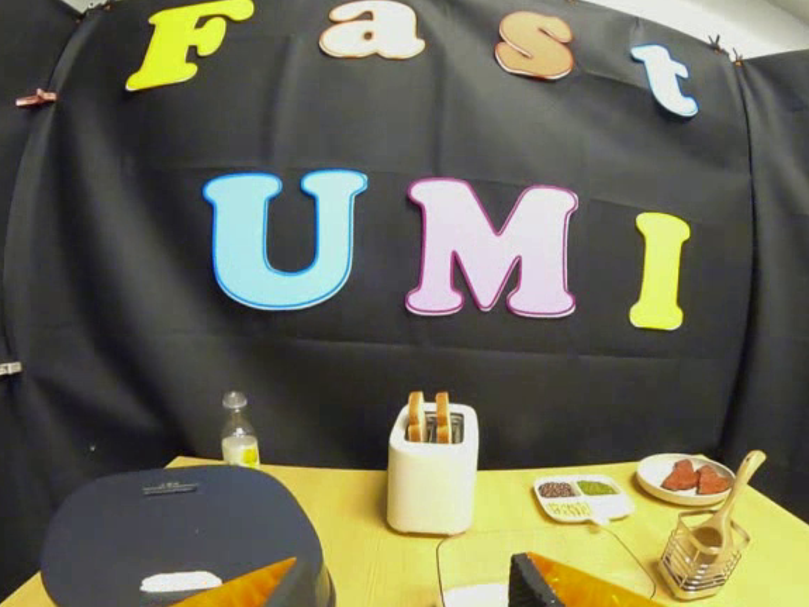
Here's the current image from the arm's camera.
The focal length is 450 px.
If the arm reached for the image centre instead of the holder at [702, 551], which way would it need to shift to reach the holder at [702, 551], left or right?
Right
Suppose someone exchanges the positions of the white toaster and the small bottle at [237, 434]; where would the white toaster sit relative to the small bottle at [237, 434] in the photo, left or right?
Left
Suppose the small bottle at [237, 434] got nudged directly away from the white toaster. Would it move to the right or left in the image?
Left
